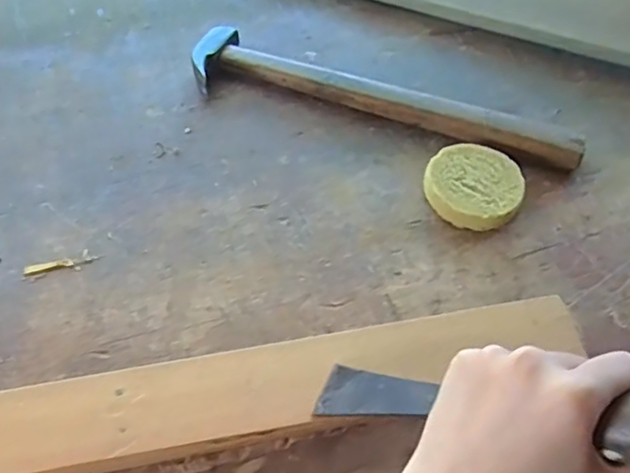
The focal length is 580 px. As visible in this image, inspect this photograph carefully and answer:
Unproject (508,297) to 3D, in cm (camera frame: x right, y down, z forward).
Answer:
(14.5, 4.6, 43.4)

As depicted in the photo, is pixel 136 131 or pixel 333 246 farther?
pixel 136 131

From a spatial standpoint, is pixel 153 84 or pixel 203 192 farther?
pixel 153 84

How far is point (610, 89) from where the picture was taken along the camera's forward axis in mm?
543

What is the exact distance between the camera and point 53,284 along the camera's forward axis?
1.424 ft

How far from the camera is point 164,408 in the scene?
1.185 feet

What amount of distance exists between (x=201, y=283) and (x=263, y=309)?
0.052 meters

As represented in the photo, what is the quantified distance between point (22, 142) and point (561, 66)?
0.506 meters

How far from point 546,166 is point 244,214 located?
25.8 cm

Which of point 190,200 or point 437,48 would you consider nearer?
point 190,200

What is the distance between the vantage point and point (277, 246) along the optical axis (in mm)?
455

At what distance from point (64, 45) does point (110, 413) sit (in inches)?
15.20

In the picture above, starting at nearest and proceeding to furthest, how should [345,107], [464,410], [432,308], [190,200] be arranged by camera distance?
[464,410], [432,308], [190,200], [345,107]

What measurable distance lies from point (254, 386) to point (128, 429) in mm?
81

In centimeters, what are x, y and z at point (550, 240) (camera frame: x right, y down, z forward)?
(18.6, 0.3, 45.7)

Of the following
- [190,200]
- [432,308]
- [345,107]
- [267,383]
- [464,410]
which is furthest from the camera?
[345,107]

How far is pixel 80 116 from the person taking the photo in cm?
52.6

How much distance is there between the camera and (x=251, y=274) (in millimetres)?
441

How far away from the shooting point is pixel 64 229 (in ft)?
1.503

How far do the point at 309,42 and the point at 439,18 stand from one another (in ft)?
0.453

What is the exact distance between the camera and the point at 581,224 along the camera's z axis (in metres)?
0.462

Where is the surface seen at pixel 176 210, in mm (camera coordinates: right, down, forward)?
(-113, -21, 471)

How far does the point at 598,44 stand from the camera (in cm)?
52.8
